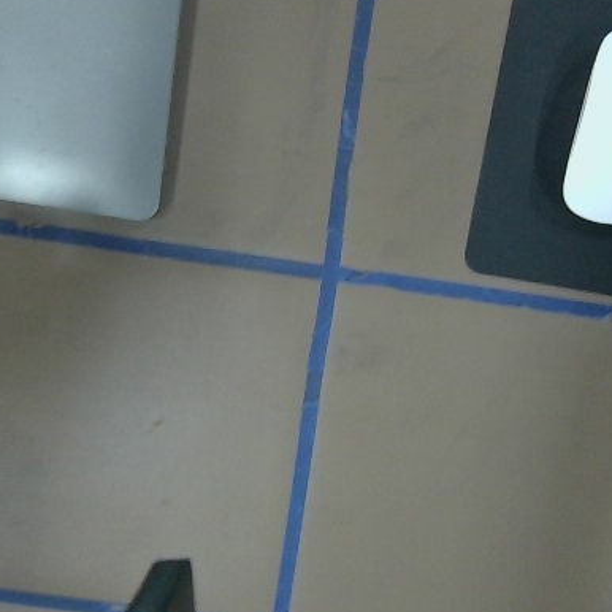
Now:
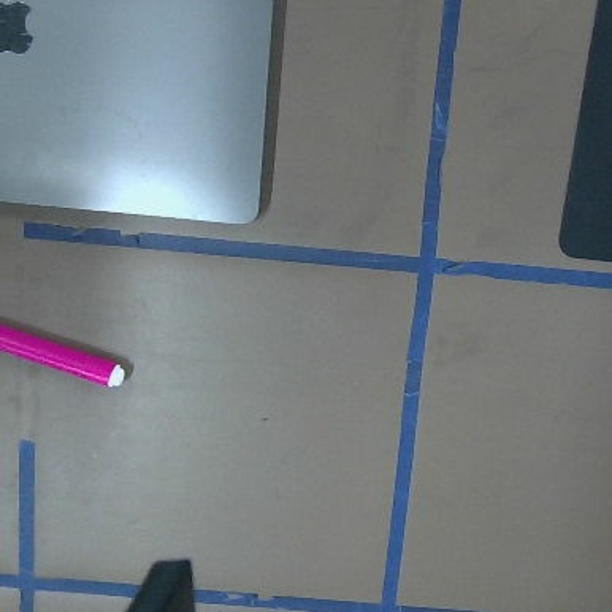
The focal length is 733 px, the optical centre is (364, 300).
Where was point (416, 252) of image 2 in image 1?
[319, 259]
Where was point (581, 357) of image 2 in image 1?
[483, 375]
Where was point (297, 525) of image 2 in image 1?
[186, 536]
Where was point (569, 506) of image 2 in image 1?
[468, 529]
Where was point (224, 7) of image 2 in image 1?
[132, 0]
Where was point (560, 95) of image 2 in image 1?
[469, 110]
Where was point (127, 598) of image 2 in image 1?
[3, 602]
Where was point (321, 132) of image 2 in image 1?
[227, 132]
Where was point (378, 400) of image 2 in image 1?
[275, 409]
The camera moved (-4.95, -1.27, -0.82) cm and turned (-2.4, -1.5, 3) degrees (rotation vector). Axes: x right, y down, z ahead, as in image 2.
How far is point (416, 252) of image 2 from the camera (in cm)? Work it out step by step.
Same point in image 1: (319, 259)
Lens distortion: small
Corrected for the turn = (319, 259) rotated by (2.4, 1.5, -3) degrees = (335, 230)
Parallax in x = 335 - 416 = -81 px
Pixels from centre = 335 - 364 = -29 px
Depth = (focal length · move right - pixels from centre · move ahead) / parallax = (733 · (-4.95) - (-29) · (-0.82)) / (-81) = (-3628.35 - 23.78) / (-81) = -3652.13 / (-81) = 45.1 cm
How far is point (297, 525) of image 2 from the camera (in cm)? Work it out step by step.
Same point in image 1: (186, 536)
Lens distortion: small
Corrected for the turn = (186, 536) rotated by (2.4, 1.5, -3) degrees = (220, 510)
Parallax in x = 220 - 297 = -77 px
Pixels from centre = 220 - 364 = -144 px
Depth = (focal length · move right - pixels from centre · move ahead) / parallax = (733 · (-4.95) - (-144) · (-0.82)) / (-77) = (-3628.35 - 118.08) / (-77) = -3746.43 / (-77) = 48.7 cm
